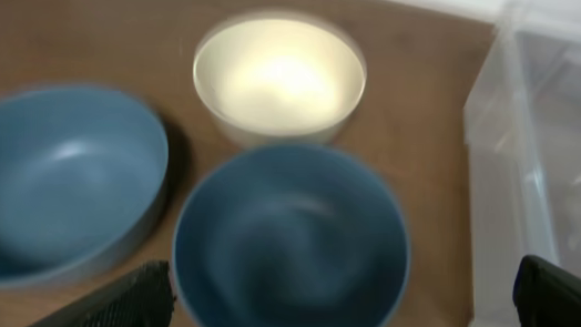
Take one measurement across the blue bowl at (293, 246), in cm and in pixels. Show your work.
Real span ≈ 16.2 cm
Opposite edges: (173, 246), (408, 246)
Span in pixels = 408 − 173 = 235 px
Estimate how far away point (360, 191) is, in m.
0.302
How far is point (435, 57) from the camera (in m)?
0.509
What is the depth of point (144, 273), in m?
0.084
